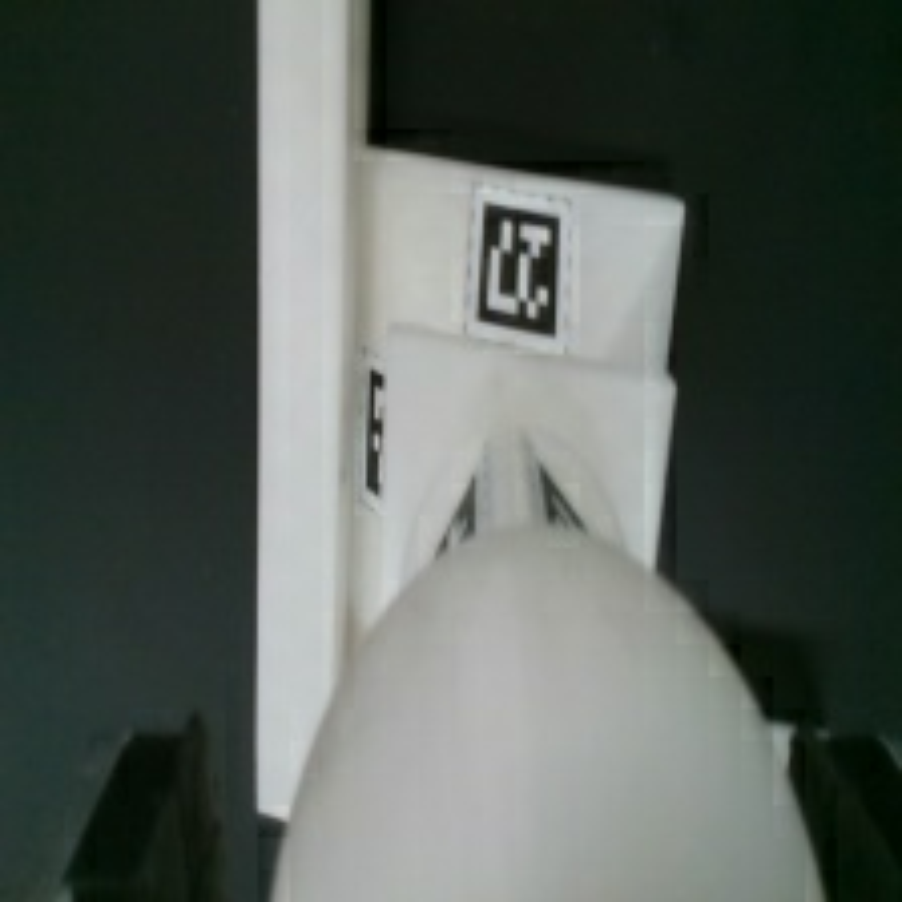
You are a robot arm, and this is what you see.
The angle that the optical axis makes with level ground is 72°.
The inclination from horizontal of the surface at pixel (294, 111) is 2°.
